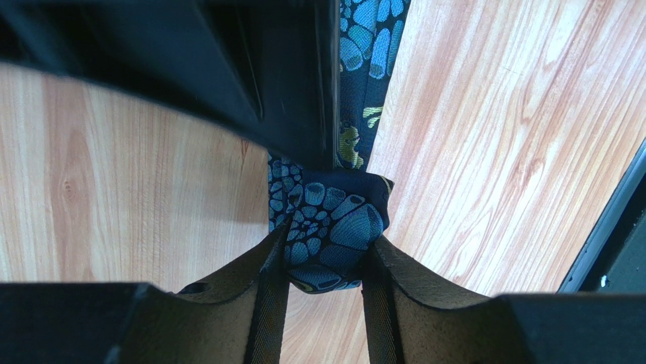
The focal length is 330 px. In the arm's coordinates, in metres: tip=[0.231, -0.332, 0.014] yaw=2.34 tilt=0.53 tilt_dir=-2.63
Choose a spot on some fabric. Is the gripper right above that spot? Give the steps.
Fabric: pixel (330, 205)
Spot straight below the gripper: (325, 226)
Gap right in the picture ≈ -0.002 m
Gap up in the picture ≈ 0.021 m
Picture right, in the arm's axes = (cos(yaw), sin(yaw)) = (cos(2.34), sin(2.34)) = (-0.696, 0.718)
Picture up, in the arm's axes = (-sin(yaw), cos(yaw)) = (-0.718, -0.696)
Move = gap right × picture right + gap up × picture up = -0.002 × (-0.696, 0.718) + 0.021 × (-0.718, -0.696) = (-0.014, -0.016) m
Goal = tip + move = (0.231, -0.332) + (-0.014, -0.016) = (0.217, -0.348) m
Length of the move = √((-0.014)² + (-0.016)²) = 0.021 m
Lined up (within 0.02 m)? 0.021 ≥ 0.02, so no
